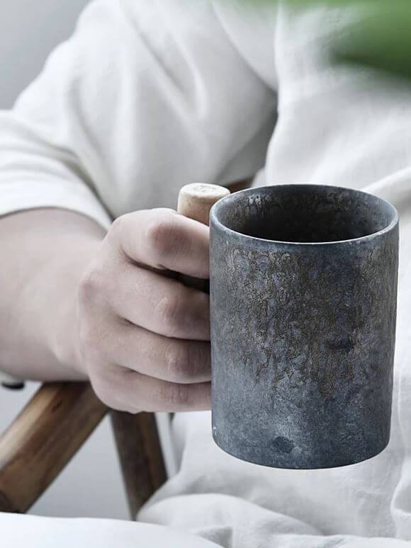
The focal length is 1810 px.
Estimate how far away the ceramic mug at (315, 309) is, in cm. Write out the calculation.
Edges: (304, 184), (304, 470)
True size ≈ 12.1 cm
Size in the image = 470 − 184 = 286 px
Depth = focal length × true size ÷ size in the image = 1810 × 12.1 ÷ 286 = 76.6 cm
